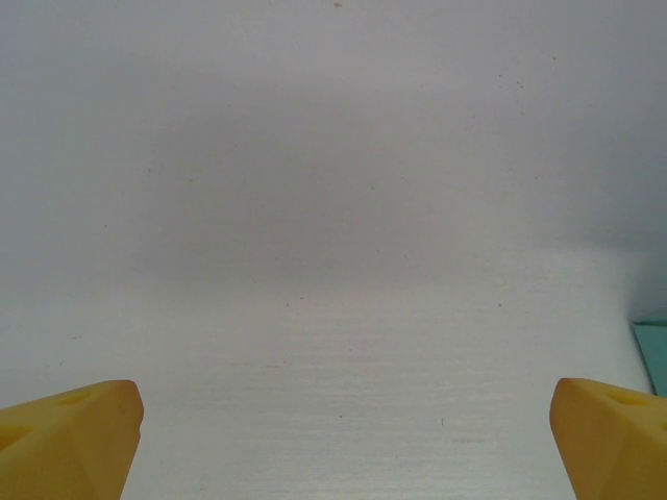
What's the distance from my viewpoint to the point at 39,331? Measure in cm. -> 16.3 centimetres
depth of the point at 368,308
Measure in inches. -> 7.3 inches
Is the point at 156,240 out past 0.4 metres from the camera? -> No
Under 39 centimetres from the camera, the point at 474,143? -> Yes
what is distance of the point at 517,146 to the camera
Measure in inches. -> 8.2 inches
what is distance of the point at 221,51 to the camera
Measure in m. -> 0.190 metres
